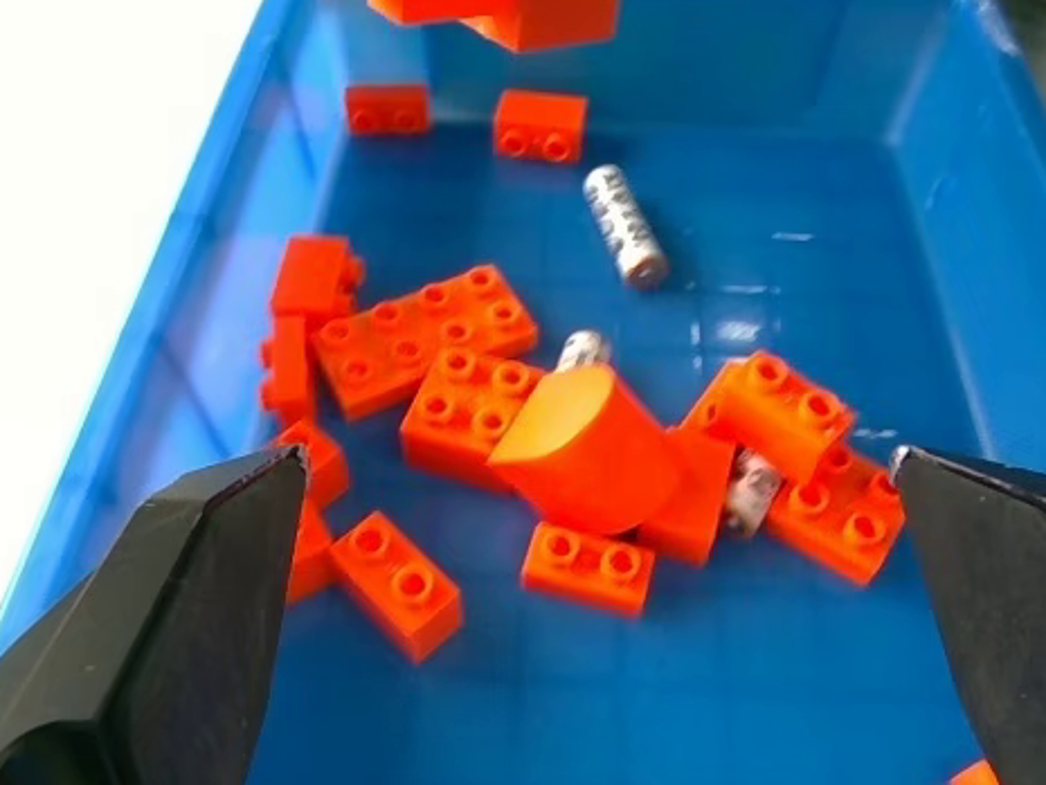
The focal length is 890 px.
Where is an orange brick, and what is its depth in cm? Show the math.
Pixel: (401, 588)
Edges: (346, 536), (448, 638)
Size in the image = √((448 - 346)² + (638 - 536)²) = 144 px
True size ≈ 3.2 cm
Depth = focal length · true size / size in the image = 890 · 3.2 / 144 = 19.8 cm
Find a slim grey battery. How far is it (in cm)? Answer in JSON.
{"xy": [621, 221], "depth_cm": 26.8}
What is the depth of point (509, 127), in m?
0.294
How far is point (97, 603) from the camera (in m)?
0.066
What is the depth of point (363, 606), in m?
0.201
